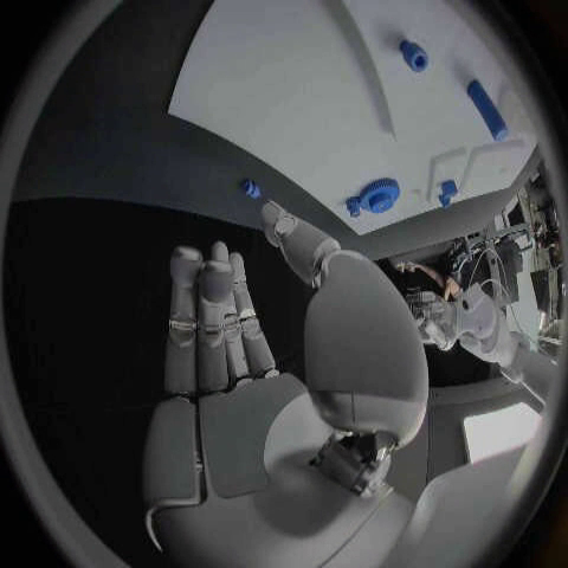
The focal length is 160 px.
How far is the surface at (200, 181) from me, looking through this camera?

161 mm

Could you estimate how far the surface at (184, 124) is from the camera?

92 mm

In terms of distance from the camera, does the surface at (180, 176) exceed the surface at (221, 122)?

yes

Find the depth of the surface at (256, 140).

120 mm

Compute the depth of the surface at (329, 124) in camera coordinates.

107 mm

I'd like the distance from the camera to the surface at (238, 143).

121 mm

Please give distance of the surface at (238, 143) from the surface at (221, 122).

25 mm

